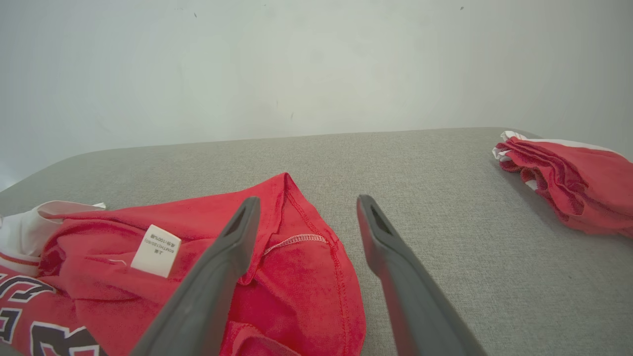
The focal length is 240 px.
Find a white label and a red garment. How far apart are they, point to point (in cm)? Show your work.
White label: pixel (155, 256), depth: about 16.6 cm
Red garment: pixel (295, 314), depth: about 16.8 cm
Offset across the image: about 10.7 cm
Depth offset = 16.8 - 16.6 = 0.2 cm
Straight-line distance = sqrt(offset across the image^2 + depth offset^2) = sqrt(10.7^2 + 0.2^2) = 10.7 cm
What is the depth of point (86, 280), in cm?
15.4
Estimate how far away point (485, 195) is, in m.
0.26
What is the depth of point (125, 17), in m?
0.55
